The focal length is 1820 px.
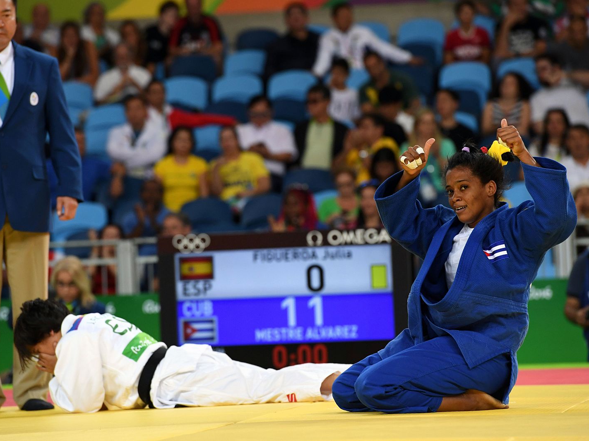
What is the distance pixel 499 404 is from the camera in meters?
6.41

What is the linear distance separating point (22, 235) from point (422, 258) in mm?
2512

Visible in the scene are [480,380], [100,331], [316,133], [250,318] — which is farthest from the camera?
[316,133]

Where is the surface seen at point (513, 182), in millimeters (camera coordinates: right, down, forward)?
(1958, -344, 16238)

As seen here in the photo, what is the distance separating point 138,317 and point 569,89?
18.8ft

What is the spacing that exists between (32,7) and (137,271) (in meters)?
9.50

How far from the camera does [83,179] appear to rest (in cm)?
1853

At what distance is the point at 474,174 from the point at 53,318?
2.31 meters

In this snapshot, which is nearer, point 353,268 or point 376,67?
point 353,268

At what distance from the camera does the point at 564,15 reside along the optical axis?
20340 millimetres

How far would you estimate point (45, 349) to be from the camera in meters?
8.11

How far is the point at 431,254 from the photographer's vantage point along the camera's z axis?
6.68m

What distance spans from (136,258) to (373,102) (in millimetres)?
4935

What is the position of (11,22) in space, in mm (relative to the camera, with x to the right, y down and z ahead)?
(-1367, -955, 8798)

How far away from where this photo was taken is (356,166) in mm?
17450

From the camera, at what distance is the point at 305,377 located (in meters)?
8.19

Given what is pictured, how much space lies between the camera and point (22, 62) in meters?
8.96

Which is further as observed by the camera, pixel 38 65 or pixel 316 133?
pixel 316 133

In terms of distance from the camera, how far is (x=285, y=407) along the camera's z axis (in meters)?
7.59

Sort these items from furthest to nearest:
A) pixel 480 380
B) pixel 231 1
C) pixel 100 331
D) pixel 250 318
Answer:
pixel 231 1
pixel 250 318
pixel 100 331
pixel 480 380

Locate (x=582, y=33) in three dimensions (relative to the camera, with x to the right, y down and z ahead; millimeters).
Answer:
(2980, -1942, 18840)

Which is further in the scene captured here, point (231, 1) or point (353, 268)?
point (231, 1)

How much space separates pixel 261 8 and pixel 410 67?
3.61 metres
